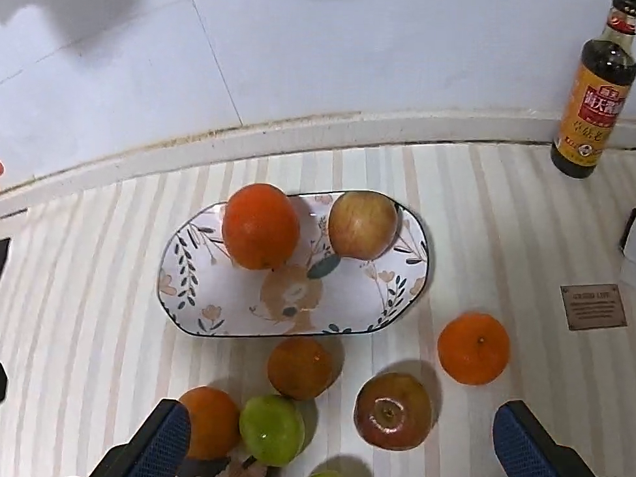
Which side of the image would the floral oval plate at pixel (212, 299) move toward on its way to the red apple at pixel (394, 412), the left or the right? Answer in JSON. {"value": "right"}
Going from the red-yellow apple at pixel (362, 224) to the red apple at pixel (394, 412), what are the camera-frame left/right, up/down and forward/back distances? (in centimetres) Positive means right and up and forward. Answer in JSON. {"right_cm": 2.1, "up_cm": -15.0, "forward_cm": -6.2}
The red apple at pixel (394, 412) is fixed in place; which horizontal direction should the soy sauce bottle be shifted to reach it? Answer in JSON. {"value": "left"}
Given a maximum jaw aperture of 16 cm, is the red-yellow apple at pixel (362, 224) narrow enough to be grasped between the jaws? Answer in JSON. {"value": true}
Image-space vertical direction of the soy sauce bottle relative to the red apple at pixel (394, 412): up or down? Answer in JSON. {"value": "up"}
